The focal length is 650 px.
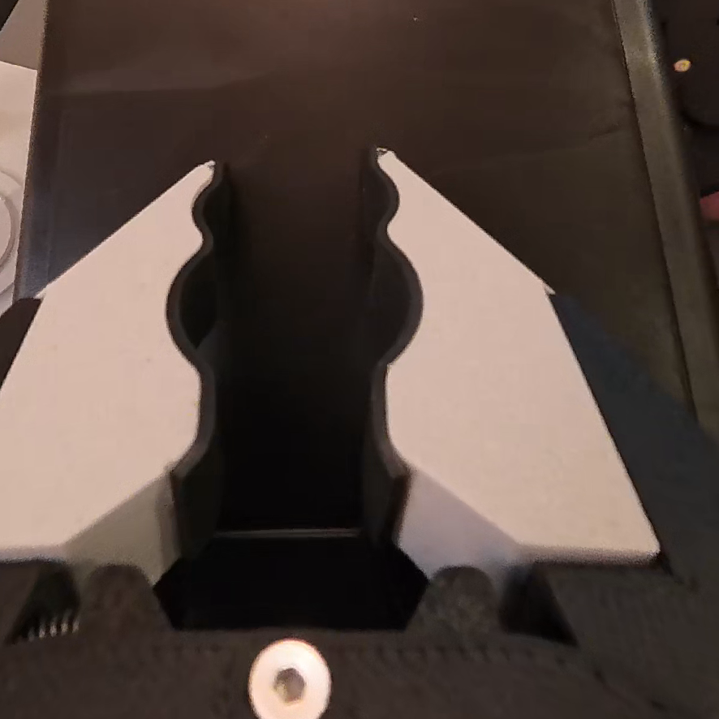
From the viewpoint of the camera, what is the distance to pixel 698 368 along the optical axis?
0.15 meters

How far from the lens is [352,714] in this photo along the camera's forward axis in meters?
0.05

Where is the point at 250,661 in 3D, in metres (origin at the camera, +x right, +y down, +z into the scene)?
(-0.009, 0.022, 0.056)

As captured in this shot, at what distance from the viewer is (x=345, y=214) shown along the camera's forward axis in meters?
0.15

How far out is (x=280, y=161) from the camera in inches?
5.85

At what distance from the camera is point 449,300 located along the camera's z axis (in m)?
0.09

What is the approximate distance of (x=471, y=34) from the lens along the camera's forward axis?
0.505 feet

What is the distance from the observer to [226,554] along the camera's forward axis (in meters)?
0.14

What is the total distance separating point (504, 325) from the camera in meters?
0.09

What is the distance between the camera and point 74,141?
0.15 m
